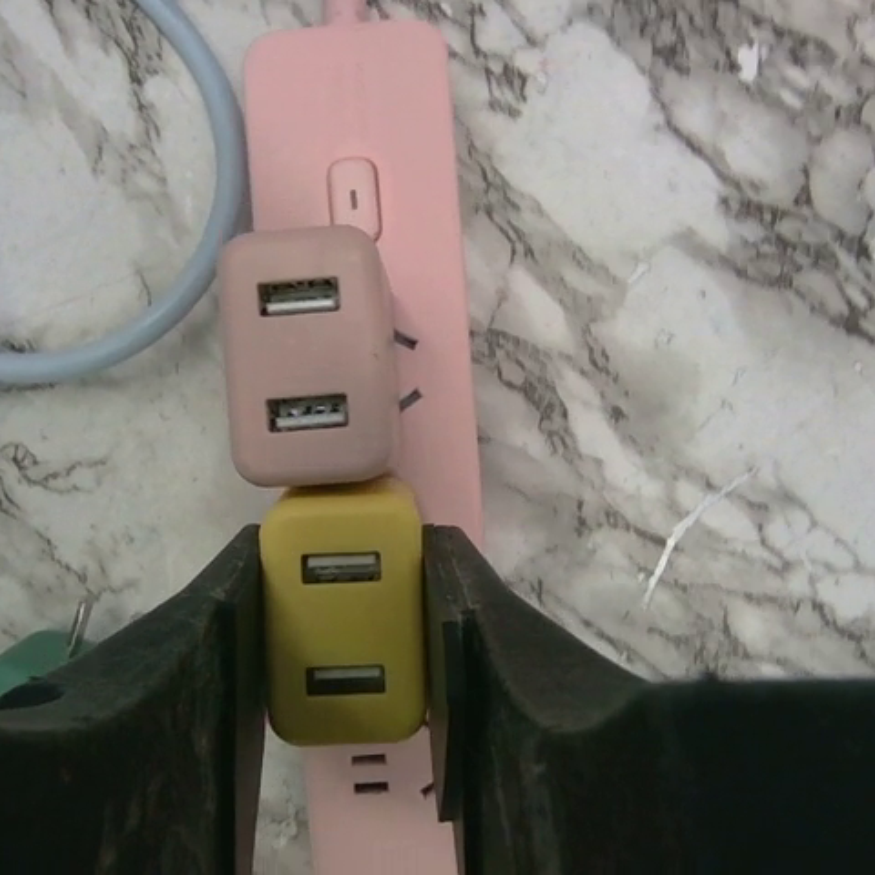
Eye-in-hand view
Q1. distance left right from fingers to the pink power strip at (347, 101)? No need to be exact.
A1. left: 1 millimetre

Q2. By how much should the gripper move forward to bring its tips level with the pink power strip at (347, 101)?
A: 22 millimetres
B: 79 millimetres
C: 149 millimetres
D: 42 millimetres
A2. B

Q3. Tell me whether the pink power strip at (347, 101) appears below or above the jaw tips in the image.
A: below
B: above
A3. B

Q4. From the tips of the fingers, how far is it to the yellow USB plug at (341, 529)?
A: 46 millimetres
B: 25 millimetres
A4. B

